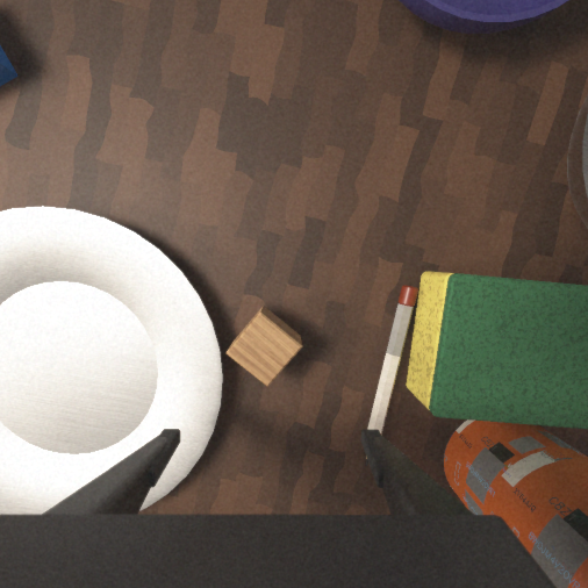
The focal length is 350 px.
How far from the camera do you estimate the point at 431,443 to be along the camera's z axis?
0.221 metres

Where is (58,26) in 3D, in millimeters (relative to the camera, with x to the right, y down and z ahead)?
(-128, -145, 191)

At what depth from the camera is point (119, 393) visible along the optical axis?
8.18 inches

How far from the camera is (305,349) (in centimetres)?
21.3

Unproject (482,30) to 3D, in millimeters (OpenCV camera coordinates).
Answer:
(89, -124, 168)

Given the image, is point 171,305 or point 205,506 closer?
point 171,305

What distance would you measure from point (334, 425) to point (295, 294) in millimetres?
87

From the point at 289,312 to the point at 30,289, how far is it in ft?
0.496

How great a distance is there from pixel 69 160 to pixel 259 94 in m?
0.114

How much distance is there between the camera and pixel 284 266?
207mm

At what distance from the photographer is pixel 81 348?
204 millimetres

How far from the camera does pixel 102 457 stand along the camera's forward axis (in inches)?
8.25

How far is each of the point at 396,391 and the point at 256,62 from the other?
209mm

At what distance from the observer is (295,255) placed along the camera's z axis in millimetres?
207

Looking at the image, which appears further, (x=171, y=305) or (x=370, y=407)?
(x=370, y=407)

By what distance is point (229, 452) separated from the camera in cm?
21.8
